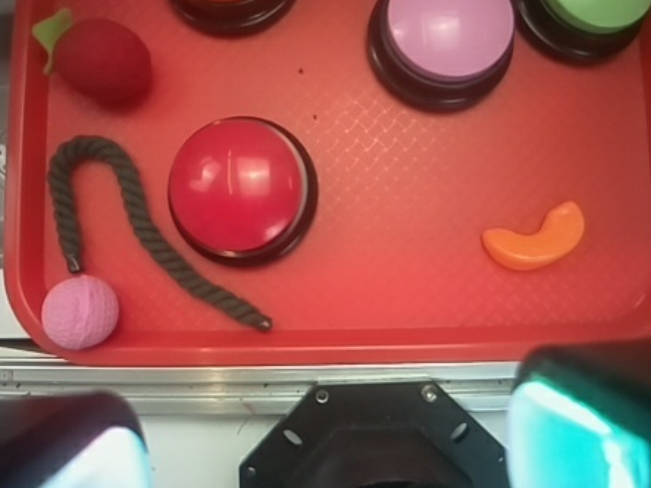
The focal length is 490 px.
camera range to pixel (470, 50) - 26.3 cm
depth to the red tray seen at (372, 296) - 28.9 cm
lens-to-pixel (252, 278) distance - 28.9 cm
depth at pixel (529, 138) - 29.5 cm
